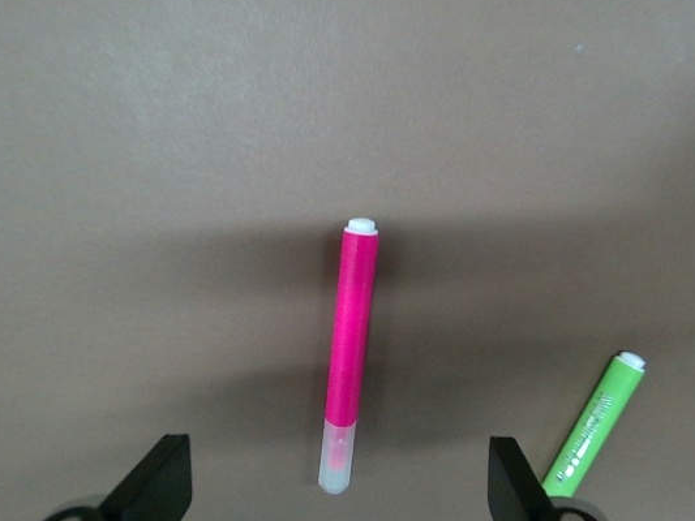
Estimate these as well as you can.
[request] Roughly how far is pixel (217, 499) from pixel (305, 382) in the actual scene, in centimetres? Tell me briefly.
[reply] Measured in 3D, the distance from pixel (217, 499) to pixel (305, 382) is 7.5 centimetres.
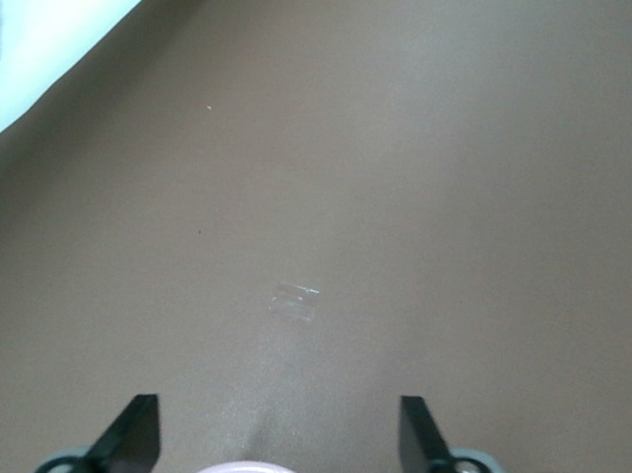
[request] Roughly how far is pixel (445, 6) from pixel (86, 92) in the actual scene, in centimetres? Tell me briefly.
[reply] Measured in 3D, the distance from pixel (445, 6) to pixel (86, 92) is 35.5 centimetres.
